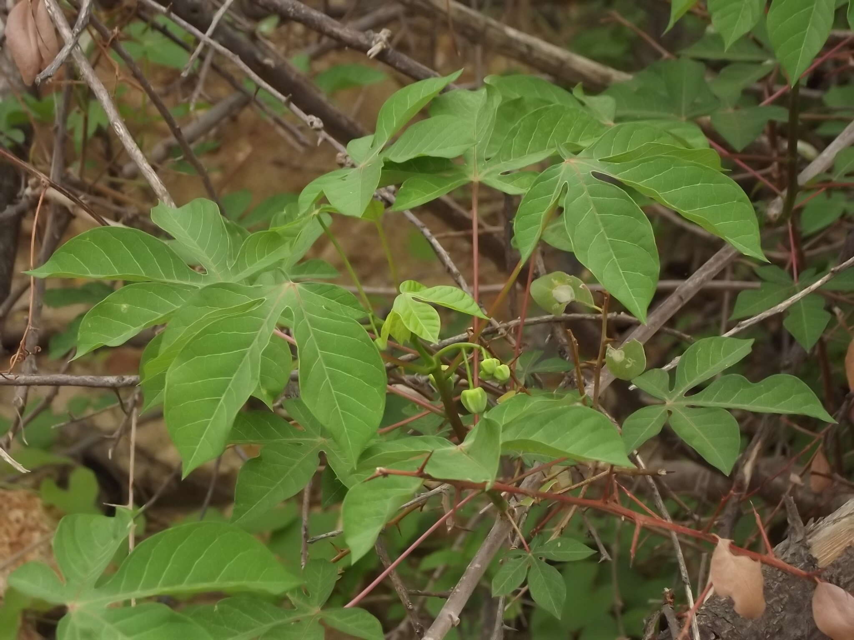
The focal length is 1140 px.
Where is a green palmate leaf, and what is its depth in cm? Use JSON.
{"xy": [197, 564], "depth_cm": 47.0}
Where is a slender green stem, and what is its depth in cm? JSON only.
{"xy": [351, 273], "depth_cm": 53.2}
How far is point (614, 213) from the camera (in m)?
0.510
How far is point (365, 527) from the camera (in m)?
0.451
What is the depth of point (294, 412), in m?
0.558
